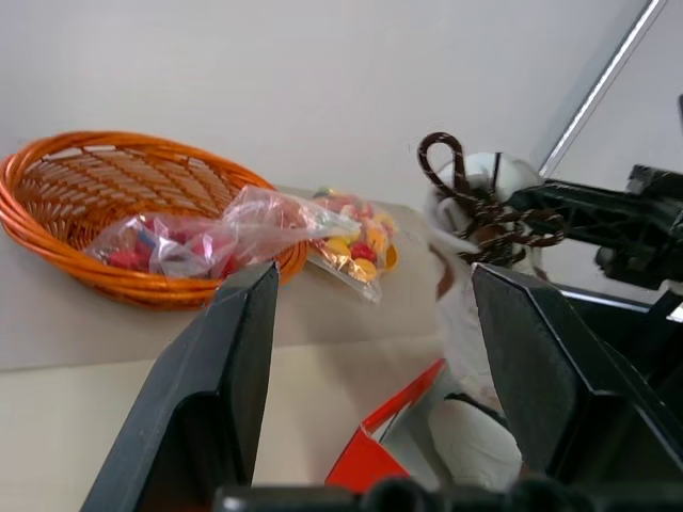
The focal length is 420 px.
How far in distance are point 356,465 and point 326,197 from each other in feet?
1.382

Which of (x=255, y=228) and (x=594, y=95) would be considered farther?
(x=594, y=95)

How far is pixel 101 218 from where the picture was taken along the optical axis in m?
0.414

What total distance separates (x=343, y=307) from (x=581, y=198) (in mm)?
316

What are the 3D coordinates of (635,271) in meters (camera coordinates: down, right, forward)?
(0.006, 0.135, 0.193)

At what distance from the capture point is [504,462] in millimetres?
264

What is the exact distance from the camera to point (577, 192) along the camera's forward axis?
0.196m

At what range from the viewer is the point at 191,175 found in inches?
19.21

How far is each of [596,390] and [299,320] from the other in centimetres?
37.9

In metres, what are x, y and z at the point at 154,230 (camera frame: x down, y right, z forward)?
(-0.022, -0.152, 0.341)

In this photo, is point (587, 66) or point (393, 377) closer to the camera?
point (393, 377)

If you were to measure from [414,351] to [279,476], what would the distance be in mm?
220

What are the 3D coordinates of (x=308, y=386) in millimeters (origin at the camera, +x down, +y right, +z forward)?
(108, -28, 354)

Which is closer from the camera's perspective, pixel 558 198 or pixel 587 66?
pixel 558 198

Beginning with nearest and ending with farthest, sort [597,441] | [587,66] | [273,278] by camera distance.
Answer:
[597,441]
[273,278]
[587,66]

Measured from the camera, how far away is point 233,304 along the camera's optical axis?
0.074 meters

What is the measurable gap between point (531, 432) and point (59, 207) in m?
0.434

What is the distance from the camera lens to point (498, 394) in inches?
3.50

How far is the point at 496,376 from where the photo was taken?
91 mm

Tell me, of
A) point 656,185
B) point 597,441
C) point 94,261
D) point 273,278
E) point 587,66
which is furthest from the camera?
point 587,66

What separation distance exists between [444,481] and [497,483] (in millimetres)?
51

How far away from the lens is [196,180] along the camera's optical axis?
49.0 centimetres

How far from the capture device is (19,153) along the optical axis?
0.349 m
